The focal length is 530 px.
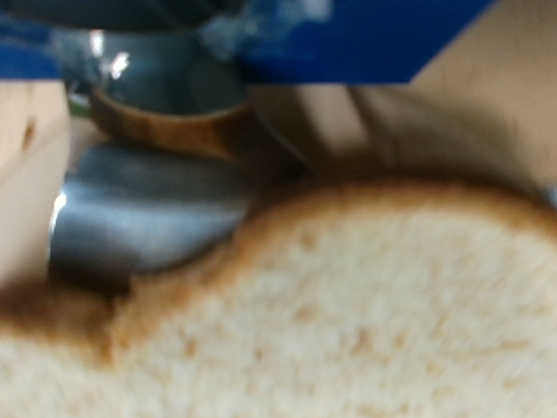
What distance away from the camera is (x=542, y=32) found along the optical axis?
10.4 centimetres

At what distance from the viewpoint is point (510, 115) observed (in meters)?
0.109

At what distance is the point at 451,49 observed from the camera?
0.339 ft

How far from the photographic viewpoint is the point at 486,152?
112mm

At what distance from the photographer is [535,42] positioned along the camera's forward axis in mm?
105

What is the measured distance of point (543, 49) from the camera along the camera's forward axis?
0.105m

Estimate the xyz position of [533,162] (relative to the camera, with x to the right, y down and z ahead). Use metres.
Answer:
(0.052, -0.009, 0.114)

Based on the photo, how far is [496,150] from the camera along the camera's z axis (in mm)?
112

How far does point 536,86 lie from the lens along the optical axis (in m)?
0.108

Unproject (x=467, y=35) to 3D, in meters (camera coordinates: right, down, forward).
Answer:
(0.035, -0.033, 0.103)

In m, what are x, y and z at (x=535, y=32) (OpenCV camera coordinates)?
(0.048, -0.034, 0.104)

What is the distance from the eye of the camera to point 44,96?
0.321 feet
